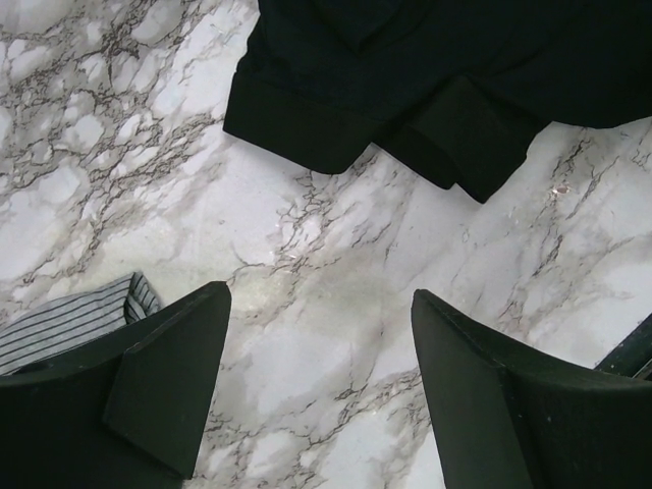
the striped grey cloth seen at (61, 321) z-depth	272 mm.
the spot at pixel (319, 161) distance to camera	239 mm.
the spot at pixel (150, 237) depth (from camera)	279 mm.
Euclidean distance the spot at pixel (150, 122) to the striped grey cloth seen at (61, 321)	150 mm.
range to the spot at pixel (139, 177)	278 mm.
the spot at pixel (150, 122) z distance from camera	276 mm.
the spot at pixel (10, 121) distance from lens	289 mm.
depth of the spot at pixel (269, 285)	270 mm.
